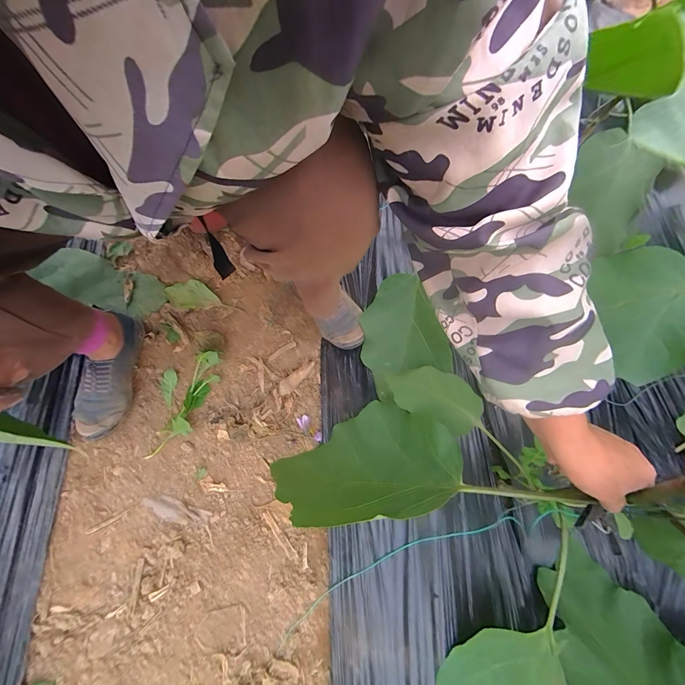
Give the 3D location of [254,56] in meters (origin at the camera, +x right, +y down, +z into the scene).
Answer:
(-0.038, -0.122, 0.127)

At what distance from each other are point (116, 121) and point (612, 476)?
44.3 cm

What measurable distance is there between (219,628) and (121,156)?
0.643 metres

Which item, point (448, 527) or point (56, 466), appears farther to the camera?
point (56, 466)

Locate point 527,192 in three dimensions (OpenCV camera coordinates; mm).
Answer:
(131, -106, 210)

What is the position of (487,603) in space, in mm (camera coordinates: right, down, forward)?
(224, 404, 460)

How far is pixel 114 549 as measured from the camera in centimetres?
49.9

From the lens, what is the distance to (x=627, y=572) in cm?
56.5

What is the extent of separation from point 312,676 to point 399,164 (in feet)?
2.272

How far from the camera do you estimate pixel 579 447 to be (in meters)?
0.277

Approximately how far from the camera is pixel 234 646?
1.528 ft

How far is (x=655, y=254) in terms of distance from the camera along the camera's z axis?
0.419 metres

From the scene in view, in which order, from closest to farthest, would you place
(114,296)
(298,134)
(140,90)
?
(140,90) → (298,134) → (114,296)

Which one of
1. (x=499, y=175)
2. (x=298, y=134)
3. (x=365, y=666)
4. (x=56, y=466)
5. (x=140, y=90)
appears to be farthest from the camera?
(x=56, y=466)

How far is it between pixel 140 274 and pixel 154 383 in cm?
24.7

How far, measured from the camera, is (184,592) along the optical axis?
18.98 inches

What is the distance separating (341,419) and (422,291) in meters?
0.282

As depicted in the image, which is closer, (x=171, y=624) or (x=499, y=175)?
(x=499, y=175)

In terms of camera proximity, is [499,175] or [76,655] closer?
[499,175]

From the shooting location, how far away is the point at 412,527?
0.460 m

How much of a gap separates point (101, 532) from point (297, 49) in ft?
2.317

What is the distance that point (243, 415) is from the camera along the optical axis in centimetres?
58.3

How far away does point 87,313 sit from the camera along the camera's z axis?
1.541 feet
